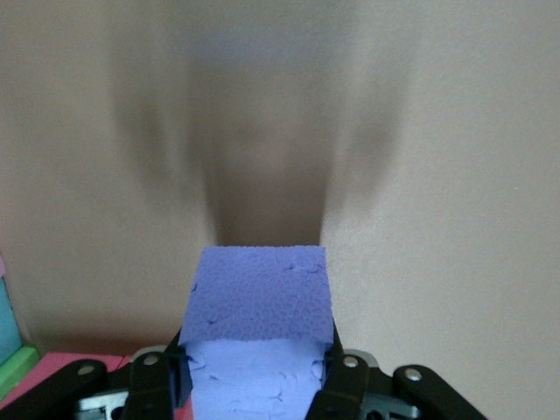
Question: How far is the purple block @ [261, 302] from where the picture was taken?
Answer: about 0.132 m

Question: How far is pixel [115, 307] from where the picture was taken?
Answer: about 0.227 m

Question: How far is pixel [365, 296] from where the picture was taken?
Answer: about 0.207 m

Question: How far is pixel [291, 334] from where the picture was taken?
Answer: about 0.120 m

